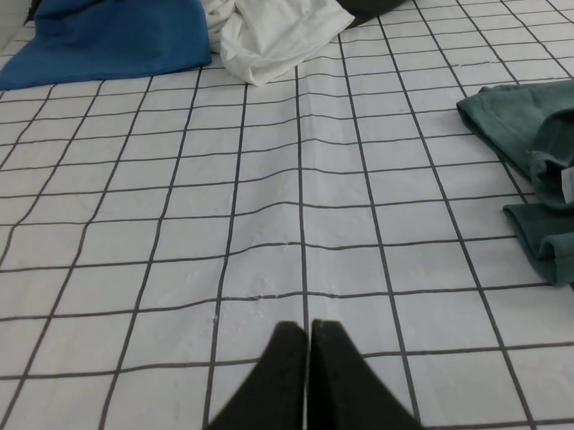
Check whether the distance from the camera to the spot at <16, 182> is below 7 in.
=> no
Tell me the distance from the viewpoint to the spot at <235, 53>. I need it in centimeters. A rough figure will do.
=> 53 cm from the camera.
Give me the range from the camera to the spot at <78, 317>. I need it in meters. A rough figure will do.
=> That's 0.31 m.
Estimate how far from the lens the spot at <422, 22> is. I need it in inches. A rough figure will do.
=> Roughly 24 in from the viewpoint.
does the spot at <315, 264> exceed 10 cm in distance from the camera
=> yes
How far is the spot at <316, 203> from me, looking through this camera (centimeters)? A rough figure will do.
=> 36 cm.
